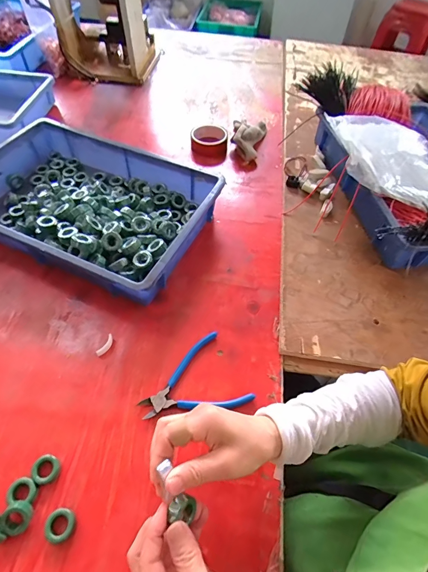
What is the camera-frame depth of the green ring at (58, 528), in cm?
36.2
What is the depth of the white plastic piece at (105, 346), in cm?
49.1
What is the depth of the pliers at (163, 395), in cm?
46.0
